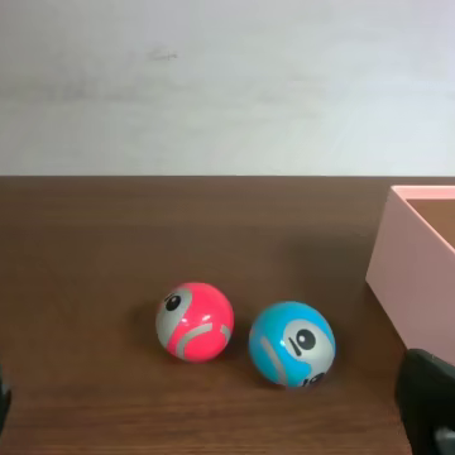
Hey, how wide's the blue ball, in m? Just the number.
0.057
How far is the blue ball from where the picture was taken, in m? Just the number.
0.266
